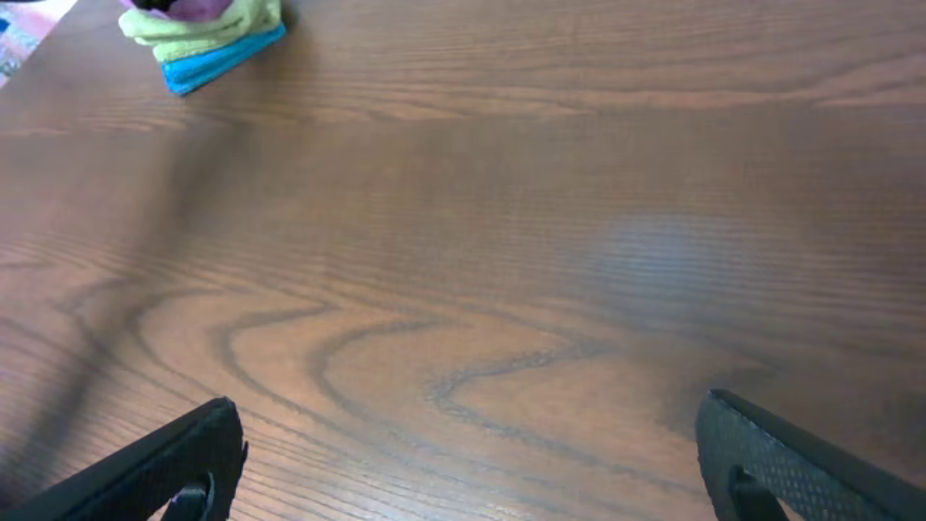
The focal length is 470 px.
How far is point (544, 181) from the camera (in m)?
0.340
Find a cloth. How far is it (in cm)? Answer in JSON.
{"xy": [178, 38], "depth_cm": 50.9}
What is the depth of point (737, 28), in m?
0.349
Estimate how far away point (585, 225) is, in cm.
31.4
